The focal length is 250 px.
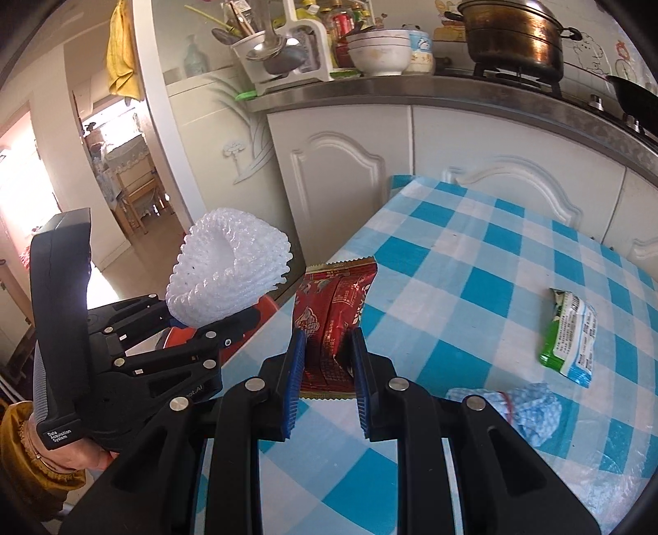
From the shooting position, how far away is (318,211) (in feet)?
2.315

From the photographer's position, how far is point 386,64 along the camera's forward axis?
0.347 metres

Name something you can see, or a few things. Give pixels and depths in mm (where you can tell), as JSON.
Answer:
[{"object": "red snack wrapper", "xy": [337, 305], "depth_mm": 123}, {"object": "blue cloth", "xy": [522, 408]}, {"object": "blue checked tablecloth", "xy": [493, 247], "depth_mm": 280}]

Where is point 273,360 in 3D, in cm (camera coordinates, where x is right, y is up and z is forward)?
(-2.3, -3.5, 9.6)

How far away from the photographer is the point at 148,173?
5.916 ft

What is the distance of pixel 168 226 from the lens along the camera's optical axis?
197.9 centimetres

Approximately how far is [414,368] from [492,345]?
79 millimetres

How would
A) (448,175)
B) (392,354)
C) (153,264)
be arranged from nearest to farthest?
(392,354)
(448,175)
(153,264)

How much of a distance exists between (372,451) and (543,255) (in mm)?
319

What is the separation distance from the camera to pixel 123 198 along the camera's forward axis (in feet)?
5.680

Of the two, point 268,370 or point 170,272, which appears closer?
point 268,370

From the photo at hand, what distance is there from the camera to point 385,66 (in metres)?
0.349

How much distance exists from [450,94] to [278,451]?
1.601 feet

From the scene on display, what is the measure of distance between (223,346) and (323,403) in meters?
0.091

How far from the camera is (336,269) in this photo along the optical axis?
0.140 m

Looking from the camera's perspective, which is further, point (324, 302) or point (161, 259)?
point (161, 259)

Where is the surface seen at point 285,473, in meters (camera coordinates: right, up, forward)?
(-0.034, -0.148, 0.141)

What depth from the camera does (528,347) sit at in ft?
0.584
